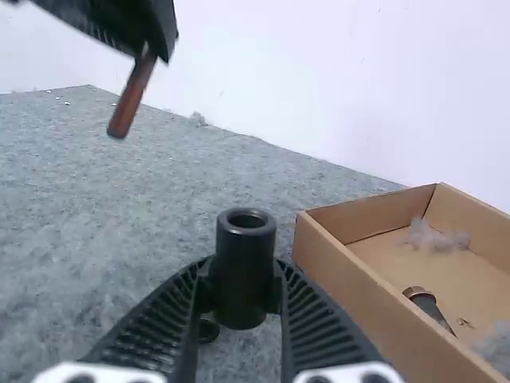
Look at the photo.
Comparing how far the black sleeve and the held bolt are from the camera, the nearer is the black sleeve.
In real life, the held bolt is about 0.04 meters long.
